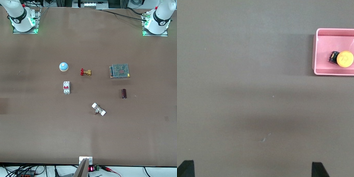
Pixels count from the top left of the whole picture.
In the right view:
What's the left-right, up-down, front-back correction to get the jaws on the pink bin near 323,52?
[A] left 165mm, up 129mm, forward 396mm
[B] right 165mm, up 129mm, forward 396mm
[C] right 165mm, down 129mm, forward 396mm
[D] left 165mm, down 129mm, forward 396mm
B
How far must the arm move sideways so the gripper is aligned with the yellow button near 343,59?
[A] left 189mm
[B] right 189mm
B
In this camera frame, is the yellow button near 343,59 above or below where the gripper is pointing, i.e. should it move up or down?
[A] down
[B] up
B
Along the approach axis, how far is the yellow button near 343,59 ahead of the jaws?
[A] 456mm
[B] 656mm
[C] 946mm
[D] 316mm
D
